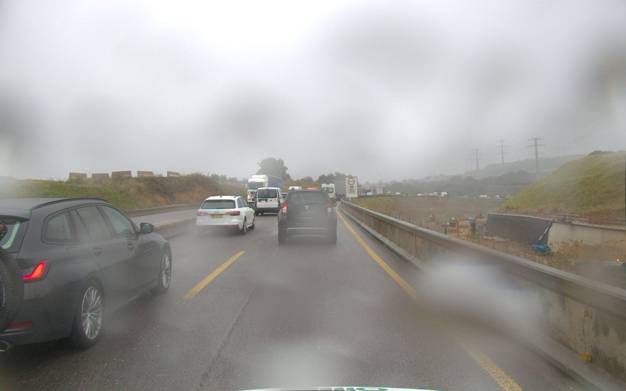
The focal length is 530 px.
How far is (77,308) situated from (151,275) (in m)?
2.28

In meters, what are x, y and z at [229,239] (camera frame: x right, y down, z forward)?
(-3.16, 1.62, 18.68)

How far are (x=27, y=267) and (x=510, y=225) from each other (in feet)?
18.6

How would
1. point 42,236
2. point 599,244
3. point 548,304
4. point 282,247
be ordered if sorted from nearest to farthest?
1. point 42,236
2. point 548,304
3. point 282,247
4. point 599,244

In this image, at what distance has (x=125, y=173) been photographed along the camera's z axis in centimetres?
6885

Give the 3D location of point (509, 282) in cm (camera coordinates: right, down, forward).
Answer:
(214, 96, 591)

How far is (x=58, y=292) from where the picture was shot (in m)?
4.49

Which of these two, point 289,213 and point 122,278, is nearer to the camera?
point 122,278

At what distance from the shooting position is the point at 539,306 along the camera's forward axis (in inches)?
200

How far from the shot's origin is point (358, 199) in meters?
52.9

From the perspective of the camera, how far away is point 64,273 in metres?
4.53

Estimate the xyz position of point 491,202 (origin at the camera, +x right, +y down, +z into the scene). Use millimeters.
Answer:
(2335, 132, 7102)

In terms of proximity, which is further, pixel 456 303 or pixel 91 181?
pixel 91 181

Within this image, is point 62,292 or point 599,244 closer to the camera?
point 62,292

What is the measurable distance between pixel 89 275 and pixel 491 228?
5.00 meters

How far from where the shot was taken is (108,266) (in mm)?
5527

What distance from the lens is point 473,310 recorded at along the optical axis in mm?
6912

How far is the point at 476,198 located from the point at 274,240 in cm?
933

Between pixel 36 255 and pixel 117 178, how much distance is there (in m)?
60.1

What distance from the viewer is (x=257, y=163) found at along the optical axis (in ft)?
50.0

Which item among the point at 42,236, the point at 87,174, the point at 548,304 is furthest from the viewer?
the point at 87,174

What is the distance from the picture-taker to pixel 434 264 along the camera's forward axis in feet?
29.9

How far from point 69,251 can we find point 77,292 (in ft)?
1.20
